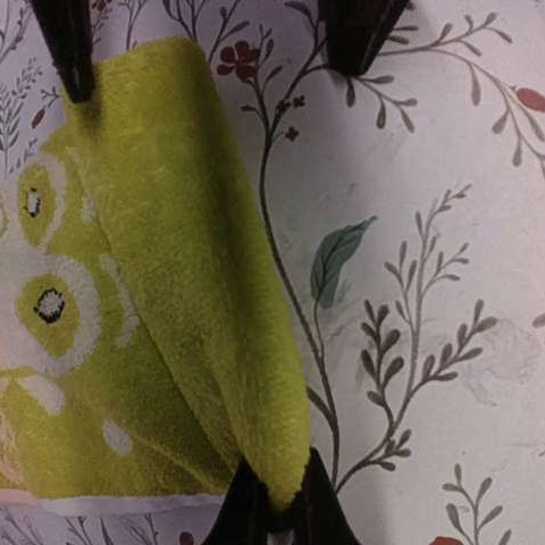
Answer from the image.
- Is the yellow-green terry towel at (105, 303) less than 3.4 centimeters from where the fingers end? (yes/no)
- No.
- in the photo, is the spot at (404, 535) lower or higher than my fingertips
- Lower.
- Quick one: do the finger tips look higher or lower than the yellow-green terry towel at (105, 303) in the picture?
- Lower.
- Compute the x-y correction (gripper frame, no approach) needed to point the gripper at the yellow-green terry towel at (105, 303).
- Left by 4.7 centimeters, up by 3.7 centimeters.
